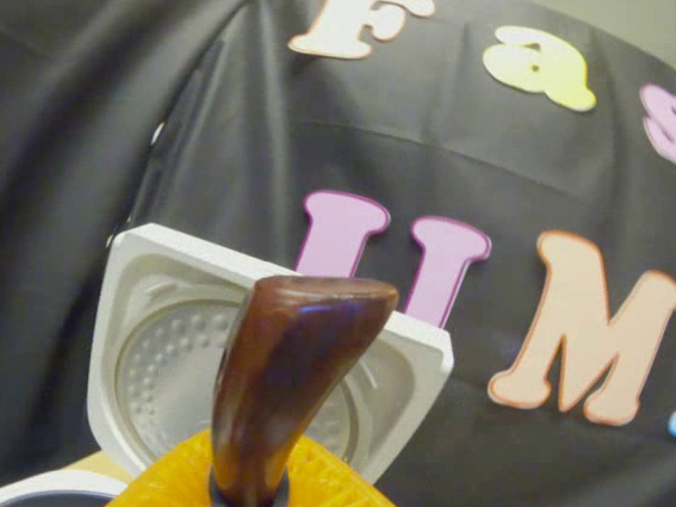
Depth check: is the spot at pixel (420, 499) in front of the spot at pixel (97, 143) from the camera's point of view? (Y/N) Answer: Y
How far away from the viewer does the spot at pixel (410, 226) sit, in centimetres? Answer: 26.9 cm
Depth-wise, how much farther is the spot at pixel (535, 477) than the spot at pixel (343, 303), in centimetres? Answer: 14.4 cm
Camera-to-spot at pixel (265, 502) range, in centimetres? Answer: 8.2 cm
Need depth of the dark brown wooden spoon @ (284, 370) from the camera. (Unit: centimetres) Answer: 7.0 cm
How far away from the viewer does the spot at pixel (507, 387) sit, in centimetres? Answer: 23.5 cm
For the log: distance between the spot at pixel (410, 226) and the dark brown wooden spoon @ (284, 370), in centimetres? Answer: 21.3 cm
